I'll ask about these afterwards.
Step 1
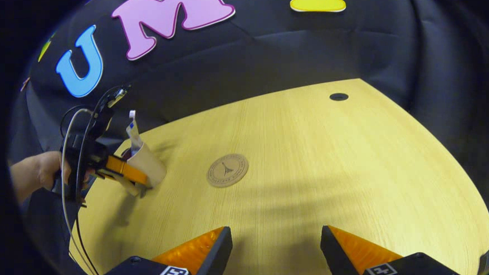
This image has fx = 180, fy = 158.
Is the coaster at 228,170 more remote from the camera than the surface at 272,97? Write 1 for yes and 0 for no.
0

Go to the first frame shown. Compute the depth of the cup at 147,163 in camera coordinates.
approx. 37.4 cm

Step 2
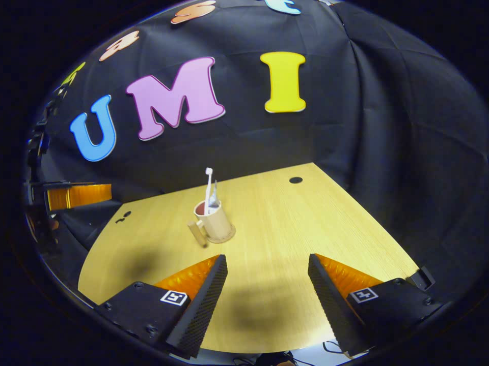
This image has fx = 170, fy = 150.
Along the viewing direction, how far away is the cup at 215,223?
approx. 40.7 cm

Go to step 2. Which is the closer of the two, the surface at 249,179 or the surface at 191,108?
the surface at 191,108

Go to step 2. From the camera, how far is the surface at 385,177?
approx. 48.5 cm

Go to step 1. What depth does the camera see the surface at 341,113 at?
approx. 36.9 cm

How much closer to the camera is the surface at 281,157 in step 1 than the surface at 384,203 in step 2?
20.0 cm

